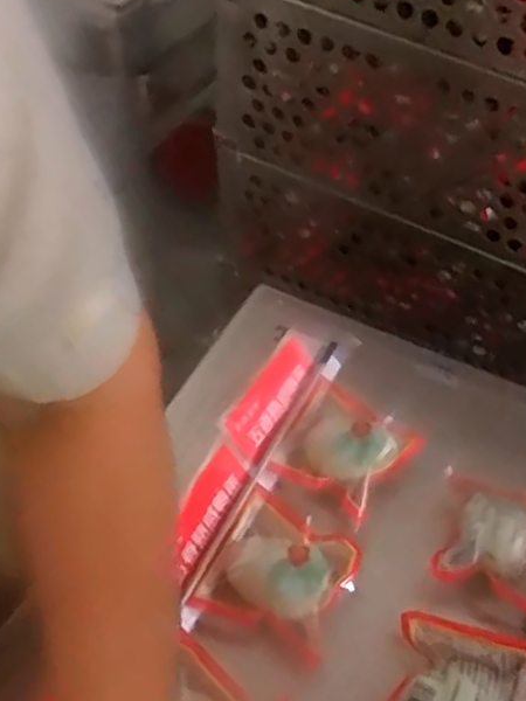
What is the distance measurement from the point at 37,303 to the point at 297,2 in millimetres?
428

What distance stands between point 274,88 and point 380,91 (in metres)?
0.100

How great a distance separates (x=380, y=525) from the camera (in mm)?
442

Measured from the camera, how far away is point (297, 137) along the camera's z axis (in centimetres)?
66.5

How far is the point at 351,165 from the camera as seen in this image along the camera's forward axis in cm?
65.9

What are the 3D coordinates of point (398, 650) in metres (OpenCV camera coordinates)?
(0.083, 0.183, 0.414)

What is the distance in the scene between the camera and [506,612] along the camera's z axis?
15.59 inches

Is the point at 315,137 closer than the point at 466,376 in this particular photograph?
No

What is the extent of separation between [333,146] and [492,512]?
1.255 feet

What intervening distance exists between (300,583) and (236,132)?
47.1 centimetres

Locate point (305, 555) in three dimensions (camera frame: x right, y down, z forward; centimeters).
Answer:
(2.5, 11.9, 39.9)

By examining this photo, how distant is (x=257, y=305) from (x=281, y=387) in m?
0.118

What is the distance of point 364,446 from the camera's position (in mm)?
443

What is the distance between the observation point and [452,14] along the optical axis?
523mm

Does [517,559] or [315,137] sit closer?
[517,559]

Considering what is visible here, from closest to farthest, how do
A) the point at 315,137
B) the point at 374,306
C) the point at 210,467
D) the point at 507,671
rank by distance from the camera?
the point at 507,671 → the point at 210,467 → the point at 315,137 → the point at 374,306

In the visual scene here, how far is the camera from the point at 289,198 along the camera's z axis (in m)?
0.727

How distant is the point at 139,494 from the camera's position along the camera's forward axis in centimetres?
28.2

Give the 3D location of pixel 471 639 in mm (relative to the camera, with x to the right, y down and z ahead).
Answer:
(119, 165, 383)

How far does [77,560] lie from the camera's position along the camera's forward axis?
0.931ft

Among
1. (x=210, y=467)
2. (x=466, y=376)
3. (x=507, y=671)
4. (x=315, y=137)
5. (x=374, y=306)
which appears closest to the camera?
(x=507, y=671)

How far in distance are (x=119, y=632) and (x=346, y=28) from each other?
18.97 inches

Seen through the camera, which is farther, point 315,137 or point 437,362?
point 315,137
